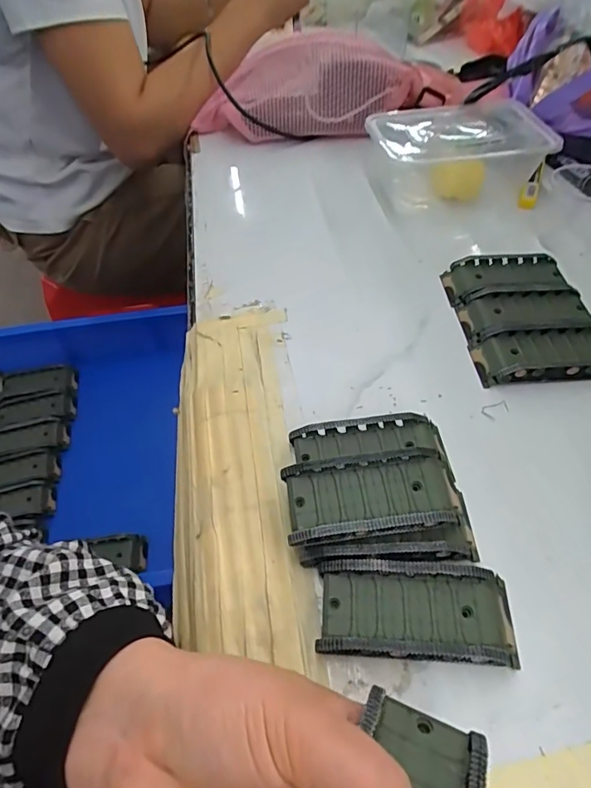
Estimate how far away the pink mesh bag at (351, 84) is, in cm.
58.8
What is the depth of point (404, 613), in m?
0.24
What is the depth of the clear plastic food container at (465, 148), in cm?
50.2
